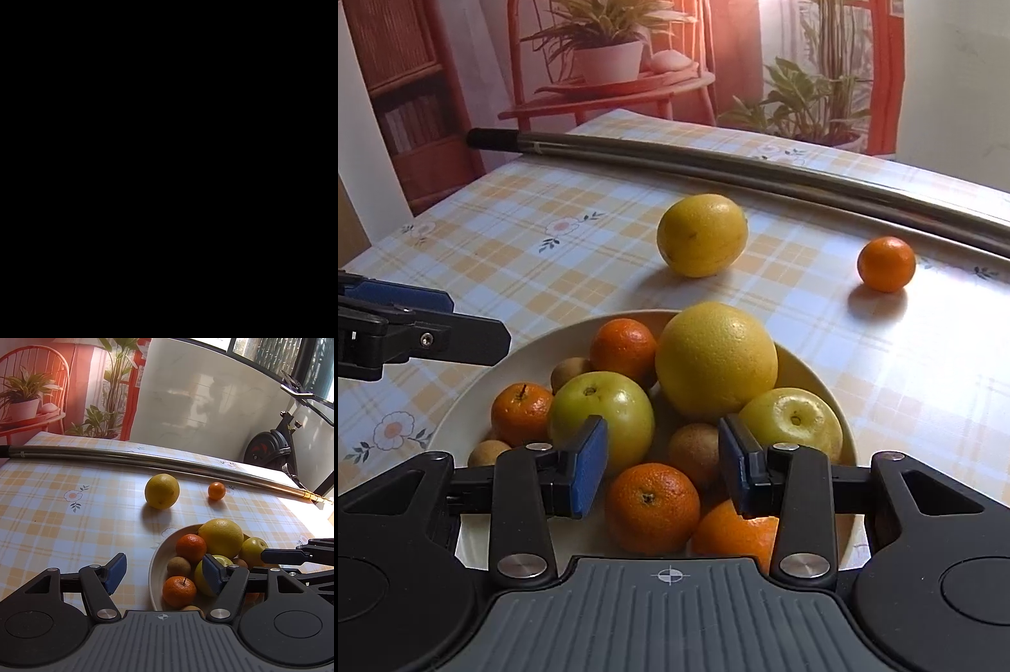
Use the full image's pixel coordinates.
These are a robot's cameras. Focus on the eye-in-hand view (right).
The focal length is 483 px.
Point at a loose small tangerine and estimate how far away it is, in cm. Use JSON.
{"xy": [887, 263], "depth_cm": 27.8}
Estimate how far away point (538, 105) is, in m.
0.930
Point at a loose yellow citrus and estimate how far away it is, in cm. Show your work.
Position in the image: (701, 235)
Opposite edges: (663, 259), (742, 209)
Size in pixels = √((742 − 663)² + (259 − 209)²) = 93 px
Real size ≈ 6.1 cm
Distance from the camera = focal length × real size ÷ size in pixels = 483 × 6.1 ÷ 93 = 31.7 cm
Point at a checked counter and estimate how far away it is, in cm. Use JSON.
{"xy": [1009, 378], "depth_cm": 22.3}
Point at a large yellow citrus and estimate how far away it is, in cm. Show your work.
Position in the image: (716, 360)
Opposite edges: (663, 392), (763, 326)
Size in pixels = √((763 − 663)² + (392 − 326)²) = 120 px
Real size ≈ 5.4 cm
Distance from the camera = focal length × real size ÷ size in pixels = 483 × 5.4 ÷ 120 = 21.7 cm
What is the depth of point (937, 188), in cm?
40.1
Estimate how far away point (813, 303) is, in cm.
29.7
